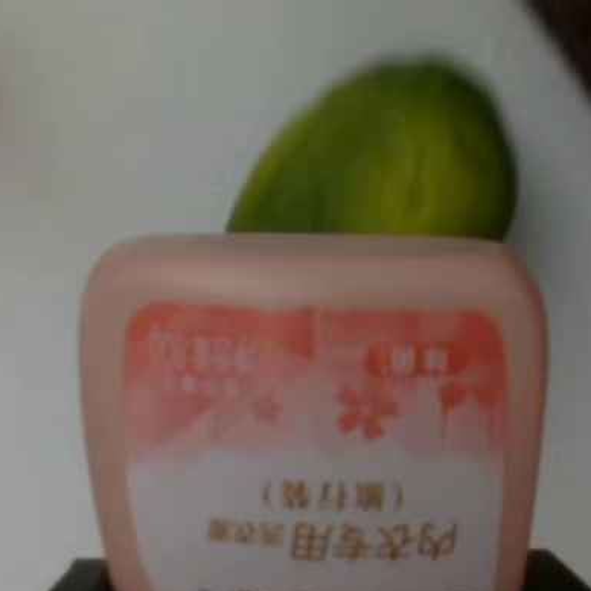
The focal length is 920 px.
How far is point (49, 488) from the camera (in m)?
0.276
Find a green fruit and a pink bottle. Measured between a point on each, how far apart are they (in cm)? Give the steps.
Green fruit: at (383, 153), depth ≈ 22.1 cm
Pink bottle: at (314, 488), depth ≈ 9.1 cm
Offset across the image ≈ 6.7 cm
Depth offset = 22.1 - 9.1 = 13.0 cm
Distance = sqrt(offset across the image^2 + depth offset^2) = sqrt(6.7^2 + 13.0^2) = 14.6 cm
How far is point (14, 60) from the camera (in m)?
0.281
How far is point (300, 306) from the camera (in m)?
0.086
